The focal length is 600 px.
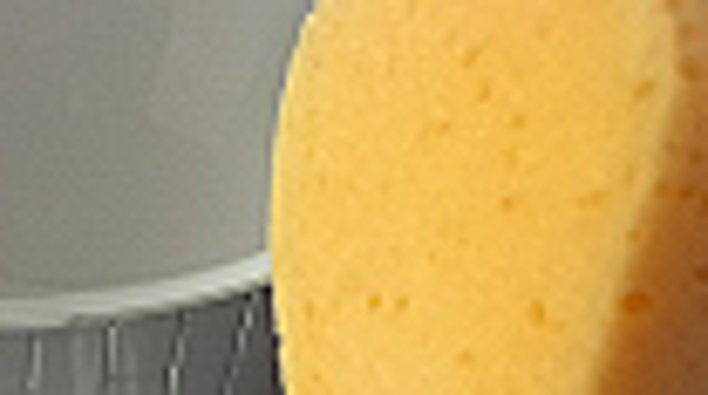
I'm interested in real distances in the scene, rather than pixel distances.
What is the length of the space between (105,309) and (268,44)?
0.576 feet

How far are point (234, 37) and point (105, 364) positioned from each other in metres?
0.571

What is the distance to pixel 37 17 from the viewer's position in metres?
0.308

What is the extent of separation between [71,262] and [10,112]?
8.6 centimetres

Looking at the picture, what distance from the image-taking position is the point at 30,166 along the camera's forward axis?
0.333 metres

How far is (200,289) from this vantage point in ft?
1.199

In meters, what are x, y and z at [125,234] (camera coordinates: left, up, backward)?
(0.129, -0.022, -0.357)

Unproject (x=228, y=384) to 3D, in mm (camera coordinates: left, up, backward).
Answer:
(179, -270, -866)

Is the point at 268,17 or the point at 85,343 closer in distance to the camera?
the point at 268,17

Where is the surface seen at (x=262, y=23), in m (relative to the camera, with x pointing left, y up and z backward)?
(0.048, 0.092, -0.333)

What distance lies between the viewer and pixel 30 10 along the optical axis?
306 mm

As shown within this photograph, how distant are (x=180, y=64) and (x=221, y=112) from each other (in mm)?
32

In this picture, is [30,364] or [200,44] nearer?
[200,44]

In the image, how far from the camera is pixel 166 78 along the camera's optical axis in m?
0.333

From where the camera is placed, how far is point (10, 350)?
2.295 feet

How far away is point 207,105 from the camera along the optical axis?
13.53 inches

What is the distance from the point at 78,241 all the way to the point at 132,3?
0.134 metres

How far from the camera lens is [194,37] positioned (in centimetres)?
32.9

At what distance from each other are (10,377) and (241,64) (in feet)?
1.883

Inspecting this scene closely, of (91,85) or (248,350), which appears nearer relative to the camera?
(91,85)

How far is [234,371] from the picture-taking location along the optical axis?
858 mm
